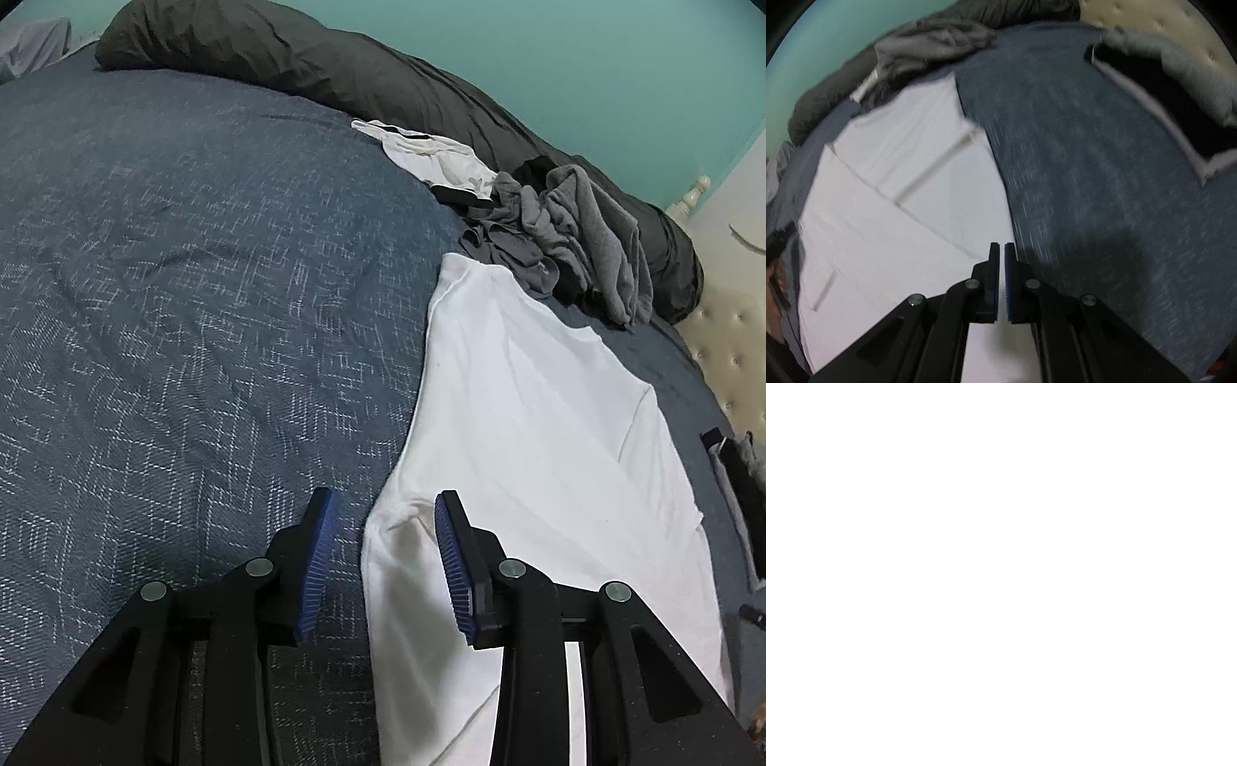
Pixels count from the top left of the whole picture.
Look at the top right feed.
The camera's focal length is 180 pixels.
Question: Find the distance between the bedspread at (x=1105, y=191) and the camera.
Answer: approx. 14.1 cm

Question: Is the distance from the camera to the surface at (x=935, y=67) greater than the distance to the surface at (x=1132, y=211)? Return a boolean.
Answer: true

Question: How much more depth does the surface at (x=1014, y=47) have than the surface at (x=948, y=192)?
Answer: approx. 16.4 cm

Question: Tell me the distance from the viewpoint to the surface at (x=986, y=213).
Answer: approx. 15.6 cm

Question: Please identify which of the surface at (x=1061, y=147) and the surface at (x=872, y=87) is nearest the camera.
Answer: the surface at (x=1061, y=147)

